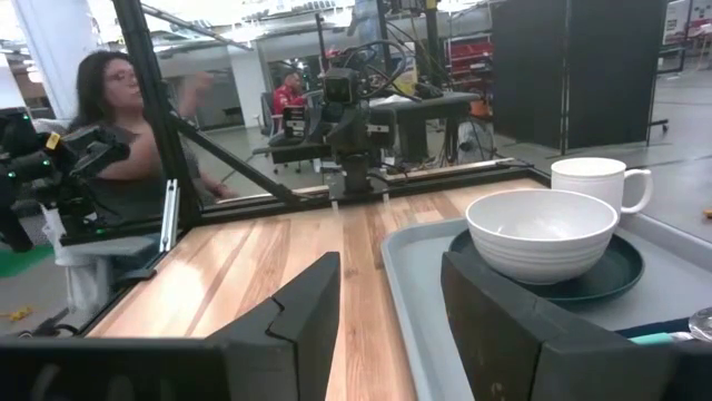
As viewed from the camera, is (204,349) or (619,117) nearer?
(204,349)

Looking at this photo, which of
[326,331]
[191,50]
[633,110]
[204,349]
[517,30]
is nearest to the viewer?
[204,349]

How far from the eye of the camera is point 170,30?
4.420m

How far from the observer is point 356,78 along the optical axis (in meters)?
0.573

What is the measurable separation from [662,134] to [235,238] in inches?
184.72

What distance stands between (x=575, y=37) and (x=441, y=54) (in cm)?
282.2

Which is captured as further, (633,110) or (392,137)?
(633,110)

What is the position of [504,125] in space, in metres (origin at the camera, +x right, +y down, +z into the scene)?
(1.803, -0.939, 4.391)

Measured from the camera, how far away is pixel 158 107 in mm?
676

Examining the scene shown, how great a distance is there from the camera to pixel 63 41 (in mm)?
3272

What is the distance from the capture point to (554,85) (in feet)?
12.205

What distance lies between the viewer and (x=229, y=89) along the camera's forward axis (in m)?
4.485

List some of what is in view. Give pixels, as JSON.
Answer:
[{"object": "person", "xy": [117, 123]}]

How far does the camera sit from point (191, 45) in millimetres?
4410

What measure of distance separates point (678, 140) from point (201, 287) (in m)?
4.586

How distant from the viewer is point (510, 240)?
34.8 cm

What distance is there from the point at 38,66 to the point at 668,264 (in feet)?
14.741

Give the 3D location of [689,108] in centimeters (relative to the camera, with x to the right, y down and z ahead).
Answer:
(411.5, -115.9, 442.6)
